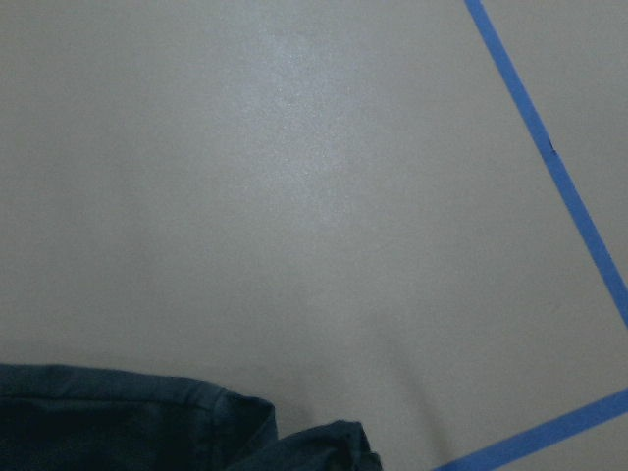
> Looking at this photo, what's the depth of the spot at pixel (537, 204) (inches)? No need to be exact. Write numbers in words.
Ten inches
> Work out how far the spot at pixel (320, 153) is from the camera's viewpoint. In inches, please. No need to be exact. Write numbers in words.
Ten inches
> Camera distance of the spot at pixel (78, 316) (inches)? No need to be exact. Write numbers in words.
Eight inches
> Estimate the camera's range to the spot at pixel (417, 105). In inches, please. No need to be exact. Write numbers in words.
Ten inches
> What's the camera depth reading for the spot at pixel (315, 259) (inches)? No need to be exact. Write numbers in words.
Nine inches
> The spot at pixel (127, 423) and the spot at pixel (330, 140): which one is nearer to the camera?
The spot at pixel (127, 423)
